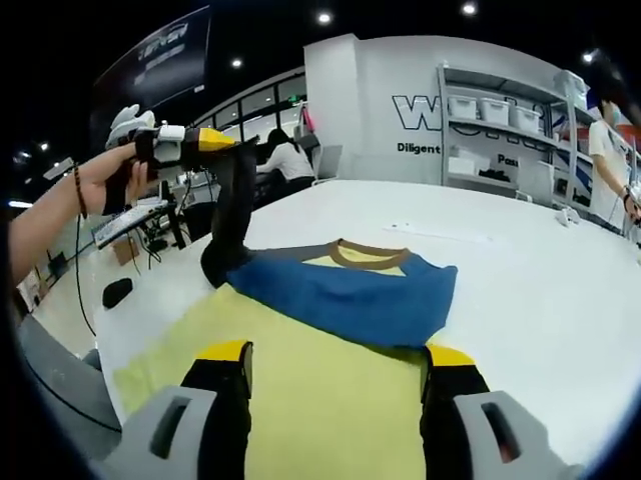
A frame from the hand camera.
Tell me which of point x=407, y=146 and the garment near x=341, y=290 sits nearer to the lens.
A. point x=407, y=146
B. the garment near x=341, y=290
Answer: B
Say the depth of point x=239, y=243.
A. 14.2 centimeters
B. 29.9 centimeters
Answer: B
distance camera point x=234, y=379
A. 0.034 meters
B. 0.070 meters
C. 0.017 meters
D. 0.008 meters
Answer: B
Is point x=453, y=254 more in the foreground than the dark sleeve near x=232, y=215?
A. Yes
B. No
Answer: B
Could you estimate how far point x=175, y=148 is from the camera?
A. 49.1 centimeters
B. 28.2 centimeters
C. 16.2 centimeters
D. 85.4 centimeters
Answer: C
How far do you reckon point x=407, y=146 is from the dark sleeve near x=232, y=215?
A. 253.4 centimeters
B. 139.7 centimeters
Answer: A
